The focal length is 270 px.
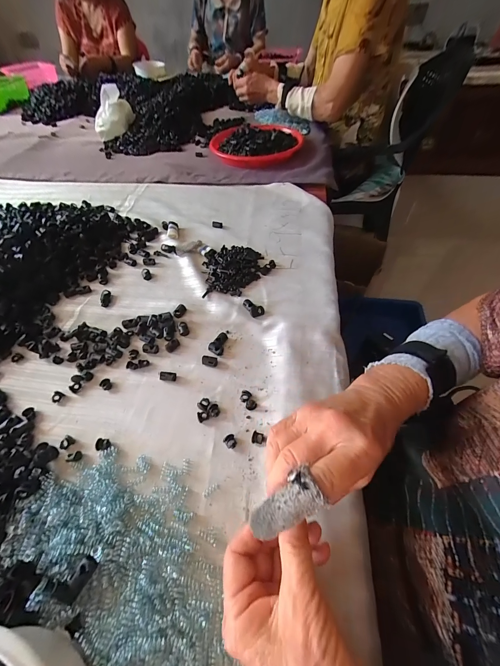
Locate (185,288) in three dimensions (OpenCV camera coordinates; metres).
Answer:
(-0.104, -0.072, 0.437)

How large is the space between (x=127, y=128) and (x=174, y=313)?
2.385ft

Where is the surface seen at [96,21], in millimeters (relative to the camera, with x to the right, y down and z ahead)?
(-649, -1320, 1156)

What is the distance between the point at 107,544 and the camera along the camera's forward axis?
0.24 metres

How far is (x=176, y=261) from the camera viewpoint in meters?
0.48

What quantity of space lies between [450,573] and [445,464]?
0.275 feet

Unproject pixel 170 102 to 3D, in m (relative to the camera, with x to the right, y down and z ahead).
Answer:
(-0.221, -0.639, 0.756)

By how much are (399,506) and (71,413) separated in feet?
1.25

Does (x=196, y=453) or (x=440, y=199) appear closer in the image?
(x=196, y=453)

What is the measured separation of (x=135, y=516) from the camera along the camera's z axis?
9.92 inches

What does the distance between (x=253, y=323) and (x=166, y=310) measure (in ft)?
0.44

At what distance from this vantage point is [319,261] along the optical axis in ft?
1.50

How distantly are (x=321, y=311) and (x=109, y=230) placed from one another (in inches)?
16.71

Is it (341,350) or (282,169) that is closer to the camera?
(341,350)

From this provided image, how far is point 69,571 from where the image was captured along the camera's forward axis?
0.22m

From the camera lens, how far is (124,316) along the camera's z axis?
0.41m

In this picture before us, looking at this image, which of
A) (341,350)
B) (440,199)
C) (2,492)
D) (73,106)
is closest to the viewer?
(2,492)

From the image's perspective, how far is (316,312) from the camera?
385 millimetres

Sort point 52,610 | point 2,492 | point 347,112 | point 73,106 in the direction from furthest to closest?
1. point 73,106
2. point 347,112
3. point 2,492
4. point 52,610

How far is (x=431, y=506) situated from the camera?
0.866ft

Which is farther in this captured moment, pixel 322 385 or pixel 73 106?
pixel 73 106

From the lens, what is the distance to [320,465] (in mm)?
176

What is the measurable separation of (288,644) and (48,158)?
40.53 inches
